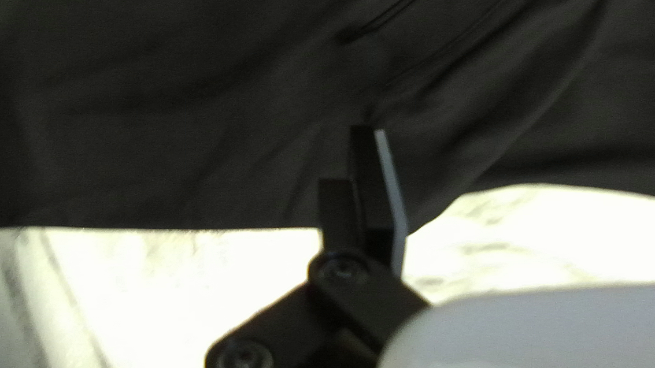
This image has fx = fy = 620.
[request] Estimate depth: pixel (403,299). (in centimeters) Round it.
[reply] Roughly 10 cm.
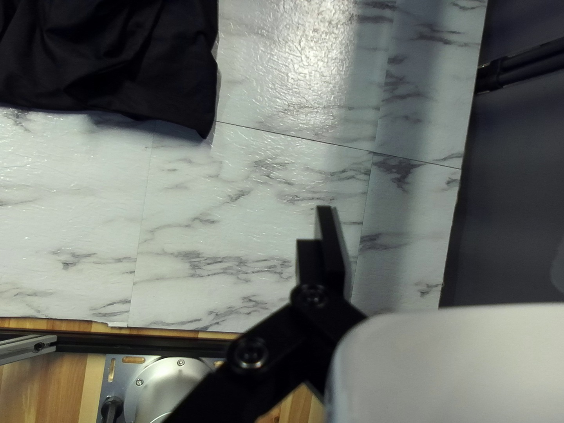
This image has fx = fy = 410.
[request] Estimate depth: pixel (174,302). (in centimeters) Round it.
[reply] Roughly 54 cm.
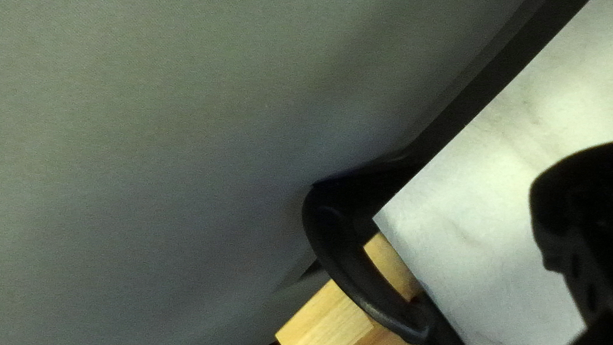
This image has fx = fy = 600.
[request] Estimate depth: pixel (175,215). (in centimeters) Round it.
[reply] Roughly 30 cm.
